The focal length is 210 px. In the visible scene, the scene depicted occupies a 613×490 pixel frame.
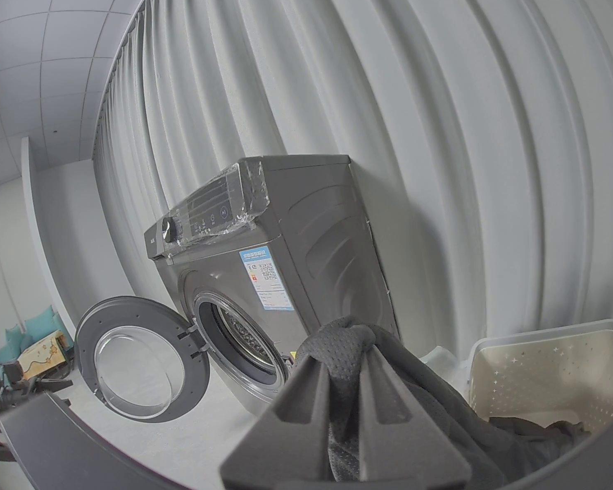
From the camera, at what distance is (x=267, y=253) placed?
31.5 cm

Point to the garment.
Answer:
(447, 424)

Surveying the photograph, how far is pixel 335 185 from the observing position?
50.1cm

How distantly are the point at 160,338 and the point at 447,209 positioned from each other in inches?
36.57

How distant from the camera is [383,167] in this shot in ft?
1.927

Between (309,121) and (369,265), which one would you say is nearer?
(369,265)

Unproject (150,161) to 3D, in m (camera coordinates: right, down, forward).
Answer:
(-1.082, -0.539, 1.246)

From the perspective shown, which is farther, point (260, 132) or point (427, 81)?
point (260, 132)

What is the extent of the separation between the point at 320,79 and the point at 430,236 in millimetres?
596

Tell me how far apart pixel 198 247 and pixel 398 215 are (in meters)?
0.551

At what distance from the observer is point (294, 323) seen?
34.6 centimetres

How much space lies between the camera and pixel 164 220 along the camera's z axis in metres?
0.457

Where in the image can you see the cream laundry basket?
(556,371)

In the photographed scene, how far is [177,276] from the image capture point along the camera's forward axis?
562mm

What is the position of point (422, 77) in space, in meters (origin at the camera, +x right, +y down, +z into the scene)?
(0.299, -0.450, 0.421)

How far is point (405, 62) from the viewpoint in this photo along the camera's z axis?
1.331 feet

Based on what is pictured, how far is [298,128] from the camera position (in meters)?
0.694

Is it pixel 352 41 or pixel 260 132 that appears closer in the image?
pixel 352 41

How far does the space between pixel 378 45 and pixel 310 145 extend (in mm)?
390
